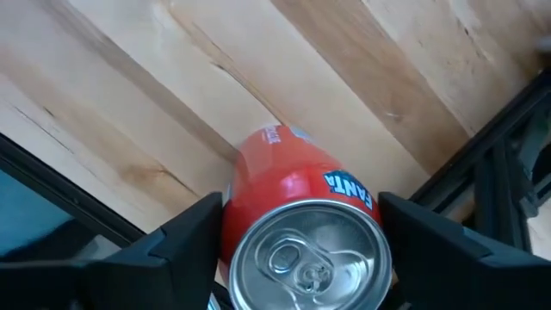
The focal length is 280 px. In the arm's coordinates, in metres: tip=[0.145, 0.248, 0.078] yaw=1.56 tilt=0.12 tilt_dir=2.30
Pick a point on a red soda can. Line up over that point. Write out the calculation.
Red soda can: at (301, 227)
Where the gripper would land: (308, 205)
Gap right in the picture ≈ -0.007 m
Gap up in the picture ≈ 0.004 m
Picture right, in the arm's axes = (cos(yaw), sin(yaw)) = (cos(1.56), sin(1.56)) = (0.011, 1.000)
Picture up, in the arm's axes = (-sin(yaw), cos(yaw)) = (-1.000, 0.011)
Move = gap right × picture right + gap up × picture up = -0.007 × (0.011, 1.000) + 0.004 × (-1.000, 0.011) = (-0.004, -0.007) m
Target = tip + move = (0.145, 0.248) + (-0.004, -0.007) = (0.141, 0.241) m
Length of the move = √((-0.004)² + (-0.007)²) = 0.008 m
Lined up to begin with (within 0.02 m)? 0.008 < 0.02, so yes
